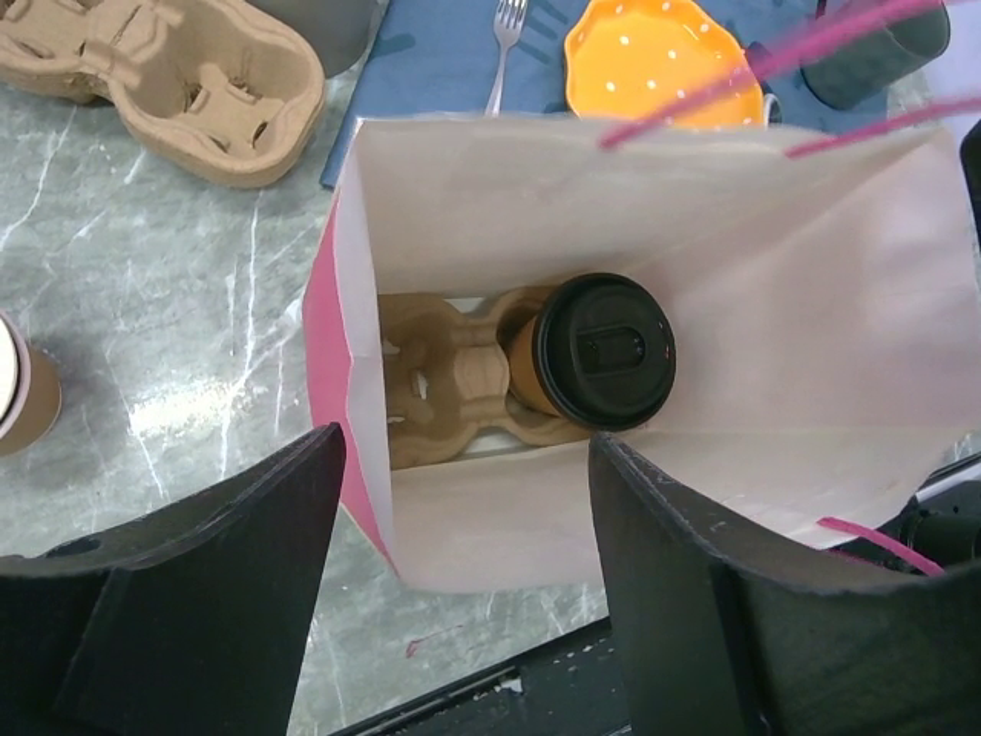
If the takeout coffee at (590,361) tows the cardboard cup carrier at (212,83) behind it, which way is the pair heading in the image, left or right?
Right
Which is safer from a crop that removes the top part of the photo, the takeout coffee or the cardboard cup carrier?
The takeout coffee
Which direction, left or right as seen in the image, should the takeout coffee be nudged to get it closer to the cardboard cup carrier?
Left
